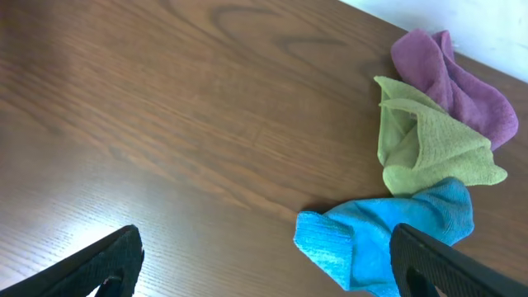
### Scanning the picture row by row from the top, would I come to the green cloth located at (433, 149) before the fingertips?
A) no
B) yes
B

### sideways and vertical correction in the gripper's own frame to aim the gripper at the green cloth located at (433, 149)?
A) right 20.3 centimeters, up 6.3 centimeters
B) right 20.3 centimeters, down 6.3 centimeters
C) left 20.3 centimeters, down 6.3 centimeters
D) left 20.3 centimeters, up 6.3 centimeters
B

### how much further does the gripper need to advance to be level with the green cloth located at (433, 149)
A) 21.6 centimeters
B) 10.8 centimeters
A

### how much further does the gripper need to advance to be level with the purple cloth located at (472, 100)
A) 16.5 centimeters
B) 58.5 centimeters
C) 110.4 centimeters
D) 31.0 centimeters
D

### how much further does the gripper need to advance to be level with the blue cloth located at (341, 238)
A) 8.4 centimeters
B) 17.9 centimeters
B

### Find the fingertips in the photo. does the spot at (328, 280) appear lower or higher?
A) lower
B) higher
A

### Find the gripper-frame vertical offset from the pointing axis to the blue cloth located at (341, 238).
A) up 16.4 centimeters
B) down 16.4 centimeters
B

